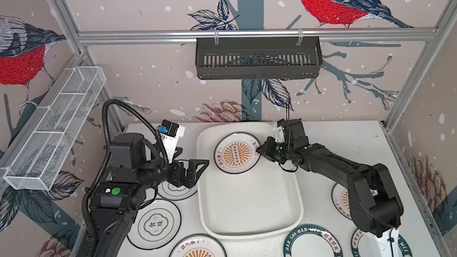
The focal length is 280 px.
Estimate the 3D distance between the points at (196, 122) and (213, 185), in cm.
35.6
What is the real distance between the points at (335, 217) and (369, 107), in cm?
53.6
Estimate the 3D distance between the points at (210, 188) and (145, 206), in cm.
41.5
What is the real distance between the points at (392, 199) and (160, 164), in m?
0.508
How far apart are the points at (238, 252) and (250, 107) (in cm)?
60.4
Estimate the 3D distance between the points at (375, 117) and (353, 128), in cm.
12.0
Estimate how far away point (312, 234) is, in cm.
91.5
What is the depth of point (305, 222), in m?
0.950
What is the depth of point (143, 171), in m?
0.599
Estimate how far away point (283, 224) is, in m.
0.923
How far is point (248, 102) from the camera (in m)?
1.198
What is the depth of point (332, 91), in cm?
115.9
